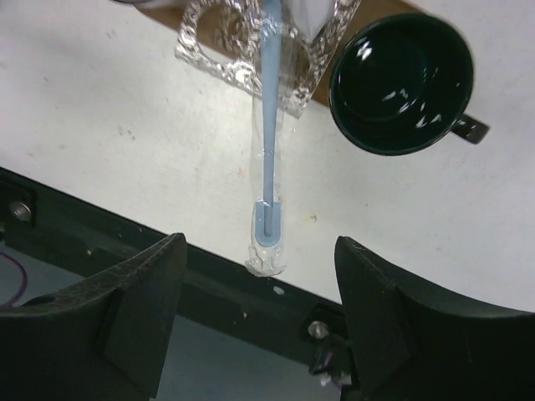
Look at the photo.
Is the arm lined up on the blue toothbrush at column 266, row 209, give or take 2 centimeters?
no

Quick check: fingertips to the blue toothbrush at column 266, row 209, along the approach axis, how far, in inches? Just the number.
1.7

